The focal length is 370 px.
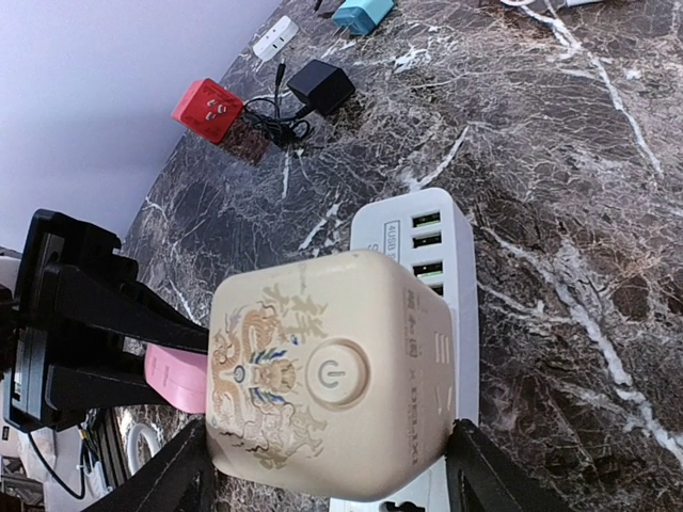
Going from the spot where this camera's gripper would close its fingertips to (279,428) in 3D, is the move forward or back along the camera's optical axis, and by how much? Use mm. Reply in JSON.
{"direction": "back", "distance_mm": 17}

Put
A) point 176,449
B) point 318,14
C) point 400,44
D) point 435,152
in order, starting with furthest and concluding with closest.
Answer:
point 318,14
point 400,44
point 435,152
point 176,449

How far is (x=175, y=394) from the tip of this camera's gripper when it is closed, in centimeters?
5.6

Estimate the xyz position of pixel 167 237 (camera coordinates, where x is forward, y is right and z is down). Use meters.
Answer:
(0.411, -0.198, -0.024)

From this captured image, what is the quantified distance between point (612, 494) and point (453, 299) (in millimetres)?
98

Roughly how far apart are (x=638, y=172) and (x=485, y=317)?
0.096 m

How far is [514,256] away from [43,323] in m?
0.201

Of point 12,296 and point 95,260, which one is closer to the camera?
point 12,296

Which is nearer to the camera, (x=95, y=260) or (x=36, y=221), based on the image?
(x=36, y=221)

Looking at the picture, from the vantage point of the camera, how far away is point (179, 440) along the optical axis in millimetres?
79

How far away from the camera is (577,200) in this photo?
13.3 cm

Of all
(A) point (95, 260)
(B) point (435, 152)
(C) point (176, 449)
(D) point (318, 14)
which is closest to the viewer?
(C) point (176, 449)

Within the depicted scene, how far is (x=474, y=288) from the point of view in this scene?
139 millimetres

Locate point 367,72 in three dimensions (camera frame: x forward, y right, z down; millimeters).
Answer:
(267, 29, -148)

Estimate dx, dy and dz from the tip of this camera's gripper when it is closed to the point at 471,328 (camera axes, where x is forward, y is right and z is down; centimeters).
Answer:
(3.5, 5.2, -2.5)

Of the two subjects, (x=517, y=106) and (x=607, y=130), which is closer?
(x=607, y=130)

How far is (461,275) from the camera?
0.131 metres

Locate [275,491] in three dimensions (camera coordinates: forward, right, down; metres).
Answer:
(0.178, -0.032, 0.134)

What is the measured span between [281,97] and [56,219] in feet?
0.896

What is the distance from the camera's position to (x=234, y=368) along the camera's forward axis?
8.7 cm

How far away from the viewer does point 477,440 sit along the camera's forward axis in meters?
0.079

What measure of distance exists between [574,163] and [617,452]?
4.83 inches

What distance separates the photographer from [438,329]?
98mm

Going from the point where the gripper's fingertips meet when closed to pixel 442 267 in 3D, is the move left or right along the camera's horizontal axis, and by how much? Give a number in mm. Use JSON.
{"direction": "right", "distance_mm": 41}

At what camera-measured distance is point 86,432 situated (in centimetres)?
38.6

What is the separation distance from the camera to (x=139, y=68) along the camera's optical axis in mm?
478

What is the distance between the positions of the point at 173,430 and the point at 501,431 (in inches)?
10.08
